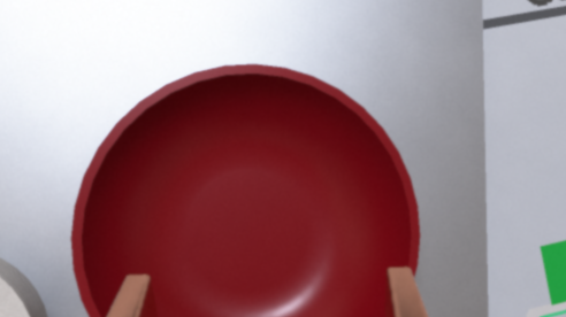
[request] Looking at this photo, what's the depth of the spot at pixel (76,288)? Roughly is fine.
[reply] 225 millimeters.
[request] Along the viewing direction, how far away is the bowl at (249,219)? Roughly is fine.
[reply] 229 millimeters.
[request] If you stretched a string from the bowl at (249,219) straight to the spot at pixel (145,193), how long would it be? Roughly is fine.
[reply] 36 millimeters.
[request] For this image, determine the depth of the spot at pixel (518,240). Roughly is fine.
[reply] 247 millimeters.
[request] What's the range from the camera to the spot at pixel (200,213)? Roughly is fine.
[reply] 227 millimeters.
[request] From this vantage point, how far off is the spot at pixel (36,87)? Roughly is fine.
[reply] 225 millimeters.
